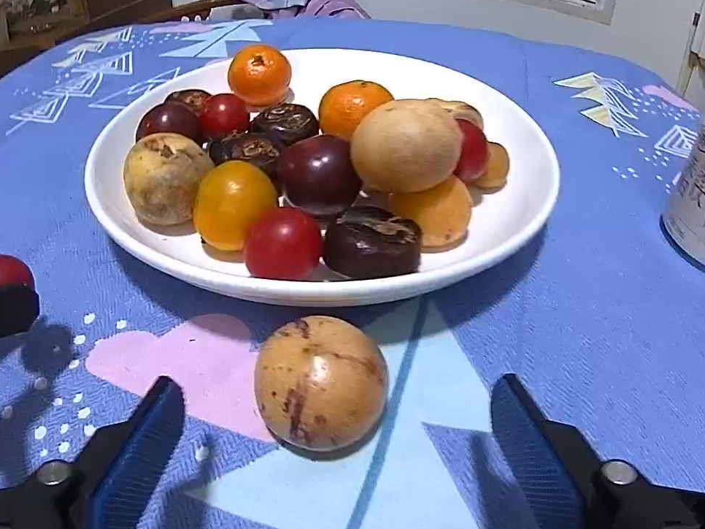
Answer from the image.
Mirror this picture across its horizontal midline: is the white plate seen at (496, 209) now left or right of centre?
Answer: right
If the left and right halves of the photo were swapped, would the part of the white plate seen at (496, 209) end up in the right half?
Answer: no
